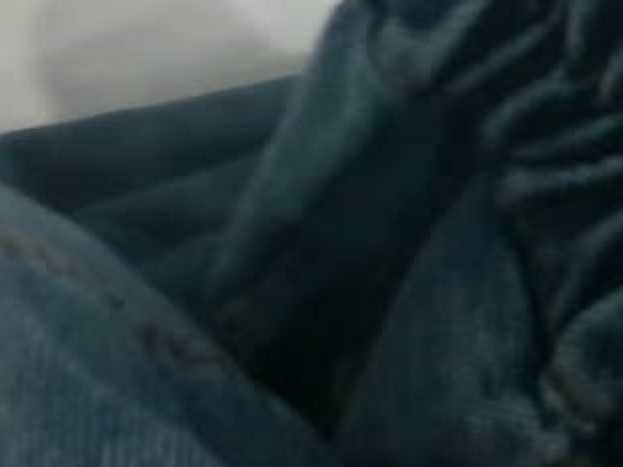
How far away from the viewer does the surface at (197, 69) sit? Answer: In this image, the depth of the surface at (197, 69) is roughly 35.3cm.
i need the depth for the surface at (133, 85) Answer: The camera is separated from the surface at (133, 85) by 34.7cm.
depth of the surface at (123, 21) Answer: The distance from the camera to the surface at (123, 21) is 34.7cm.
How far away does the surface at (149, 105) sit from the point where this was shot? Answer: The surface at (149, 105) is at a depth of 34.8cm.
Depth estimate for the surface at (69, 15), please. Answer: The distance between the lens and the surface at (69, 15) is 34.3cm.
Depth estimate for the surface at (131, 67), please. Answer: Judging by eye, the surface at (131, 67) is 34.7cm from the camera.
